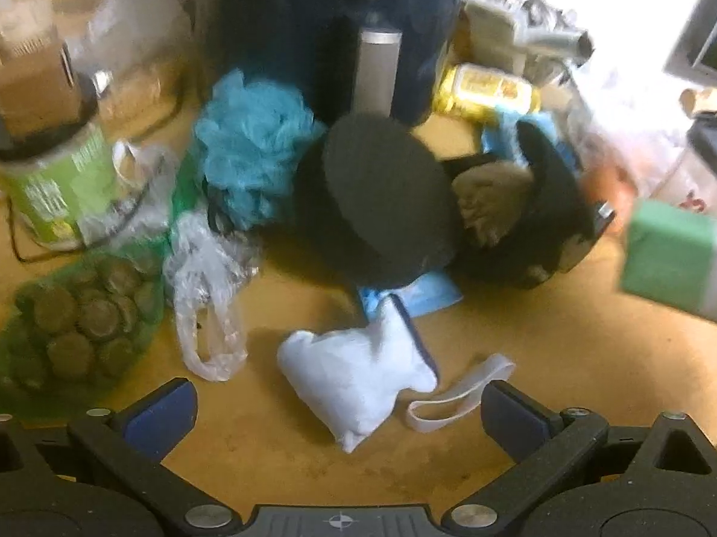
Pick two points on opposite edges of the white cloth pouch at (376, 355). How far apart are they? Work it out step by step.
Actual span ≈ 8.0 cm
Edges: (305, 403), (415, 330)
Apparent span = √((415 - 305)² + (403 - 330)²) = 132 px
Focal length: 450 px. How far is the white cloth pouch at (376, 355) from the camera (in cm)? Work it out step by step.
Depth = focal length × actual span / apparent span = 450 × 8.0 / 132 = 27.3 cm
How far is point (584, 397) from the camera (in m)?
0.311
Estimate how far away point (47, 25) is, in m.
0.211
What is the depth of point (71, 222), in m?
0.295
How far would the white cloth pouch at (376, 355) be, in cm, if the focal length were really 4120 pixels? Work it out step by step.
Depth = focal length × actual span / apparent span = 4120 × 8.0 / 132 = 249.7 cm
